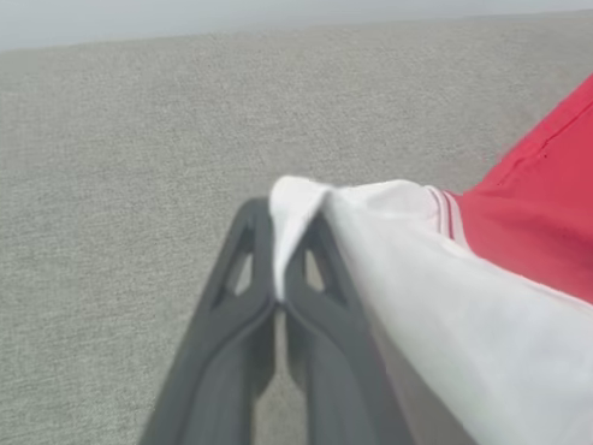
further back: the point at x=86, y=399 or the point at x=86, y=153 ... point at x=86, y=153
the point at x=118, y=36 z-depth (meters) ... 0.625
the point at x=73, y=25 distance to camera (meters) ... 0.602
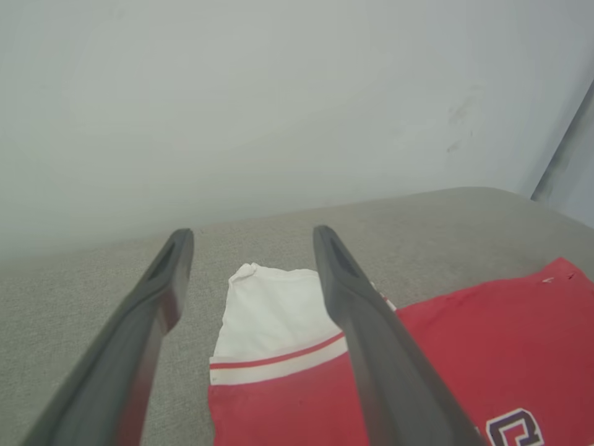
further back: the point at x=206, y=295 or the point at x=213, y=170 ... point at x=213, y=170
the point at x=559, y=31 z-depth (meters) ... 0.747
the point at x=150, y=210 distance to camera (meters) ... 0.519
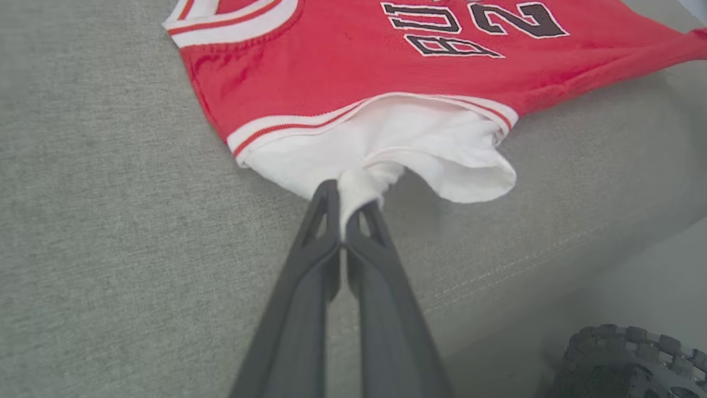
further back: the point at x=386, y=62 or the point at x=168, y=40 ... point at x=386, y=62
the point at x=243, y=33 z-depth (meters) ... 0.215
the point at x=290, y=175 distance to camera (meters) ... 0.165
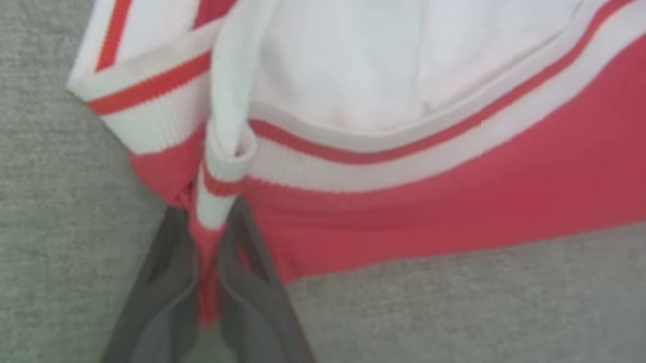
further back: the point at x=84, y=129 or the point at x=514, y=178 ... point at x=514, y=178
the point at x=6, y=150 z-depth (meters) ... 0.081
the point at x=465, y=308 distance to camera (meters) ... 0.117
